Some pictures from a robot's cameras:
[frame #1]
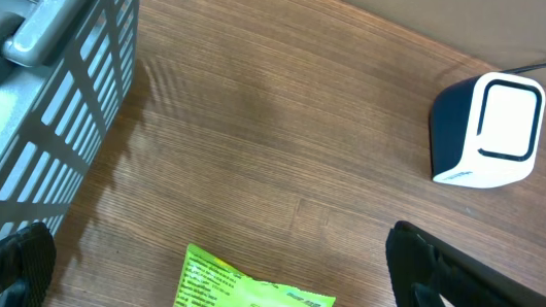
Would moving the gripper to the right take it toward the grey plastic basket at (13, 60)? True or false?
false
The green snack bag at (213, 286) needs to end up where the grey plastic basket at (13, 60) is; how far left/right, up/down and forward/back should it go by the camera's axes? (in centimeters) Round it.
7 to the left, 17 up, 19 back
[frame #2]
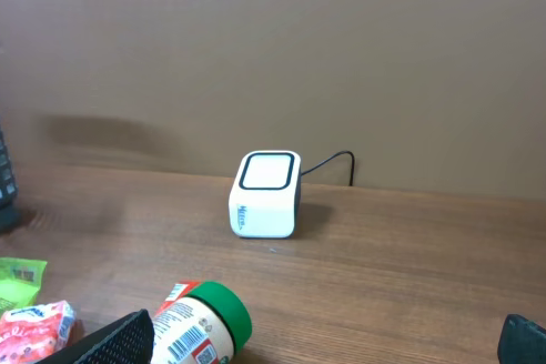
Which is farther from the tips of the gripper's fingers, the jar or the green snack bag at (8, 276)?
green snack bag
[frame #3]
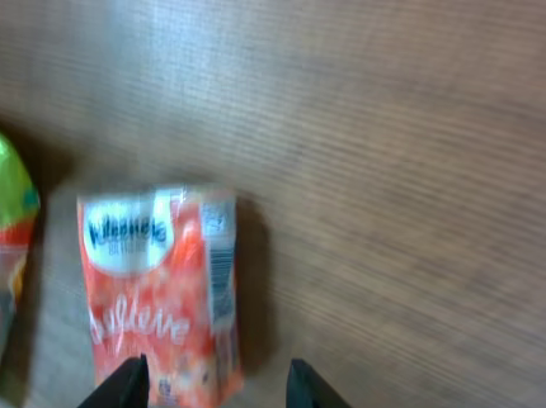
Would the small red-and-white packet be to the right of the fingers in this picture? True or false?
false
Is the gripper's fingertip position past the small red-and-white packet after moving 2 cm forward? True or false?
false
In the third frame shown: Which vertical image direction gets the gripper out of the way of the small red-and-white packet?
down
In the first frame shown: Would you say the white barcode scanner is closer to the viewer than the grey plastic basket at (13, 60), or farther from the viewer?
farther
